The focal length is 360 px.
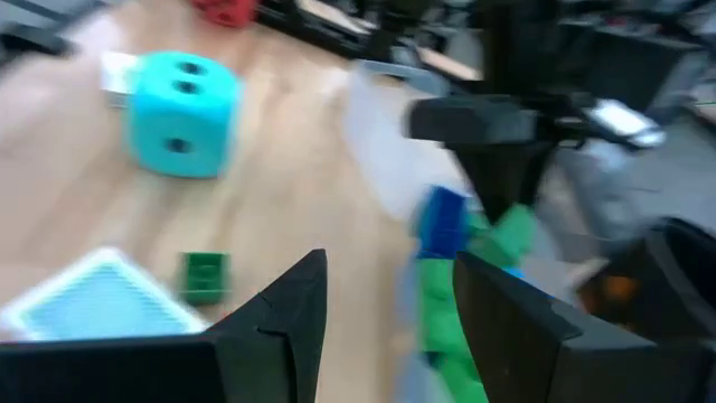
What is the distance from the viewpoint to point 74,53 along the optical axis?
0.37 metres

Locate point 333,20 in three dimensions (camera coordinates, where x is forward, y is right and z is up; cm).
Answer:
(60.4, -4.2, 30.9)

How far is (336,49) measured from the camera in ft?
1.92

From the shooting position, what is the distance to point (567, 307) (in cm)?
7.0

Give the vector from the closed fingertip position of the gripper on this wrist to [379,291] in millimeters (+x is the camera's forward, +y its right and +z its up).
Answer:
(222, 8, -60)

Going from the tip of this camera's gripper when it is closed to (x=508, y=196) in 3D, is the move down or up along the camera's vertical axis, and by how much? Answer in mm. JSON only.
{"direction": "up", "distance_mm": 24}

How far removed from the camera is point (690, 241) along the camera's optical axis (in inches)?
14.17

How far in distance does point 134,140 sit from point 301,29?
0.37 metres

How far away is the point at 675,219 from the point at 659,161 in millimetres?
4068

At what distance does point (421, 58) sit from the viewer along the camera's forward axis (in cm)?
63.1

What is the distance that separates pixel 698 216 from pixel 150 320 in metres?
4.08

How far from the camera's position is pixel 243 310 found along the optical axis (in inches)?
2.72

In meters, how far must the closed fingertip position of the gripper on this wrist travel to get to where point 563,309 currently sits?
0.05

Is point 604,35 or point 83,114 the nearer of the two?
point 604,35

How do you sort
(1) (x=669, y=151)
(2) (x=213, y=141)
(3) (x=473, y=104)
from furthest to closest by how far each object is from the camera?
(1) (x=669, y=151)
(2) (x=213, y=141)
(3) (x=473, y=104)

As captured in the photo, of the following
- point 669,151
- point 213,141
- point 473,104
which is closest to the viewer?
point 473,104

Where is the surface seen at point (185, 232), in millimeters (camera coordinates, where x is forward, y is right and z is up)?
(293, -141, -22)

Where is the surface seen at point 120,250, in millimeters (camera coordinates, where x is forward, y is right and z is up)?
(264, -175, -33)

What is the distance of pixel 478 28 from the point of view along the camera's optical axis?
0.750ft

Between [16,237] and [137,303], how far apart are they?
99 mm

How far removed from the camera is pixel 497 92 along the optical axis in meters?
0.23

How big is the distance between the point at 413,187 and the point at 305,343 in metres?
0.32

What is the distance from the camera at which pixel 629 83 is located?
0.637 feet

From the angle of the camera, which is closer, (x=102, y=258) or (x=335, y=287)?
(x=102, y=258)

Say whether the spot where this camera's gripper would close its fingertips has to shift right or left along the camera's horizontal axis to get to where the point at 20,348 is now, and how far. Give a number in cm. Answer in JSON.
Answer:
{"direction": "left", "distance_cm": 4.4}

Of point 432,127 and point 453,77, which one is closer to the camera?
point 432,127

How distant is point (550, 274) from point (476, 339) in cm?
28.5
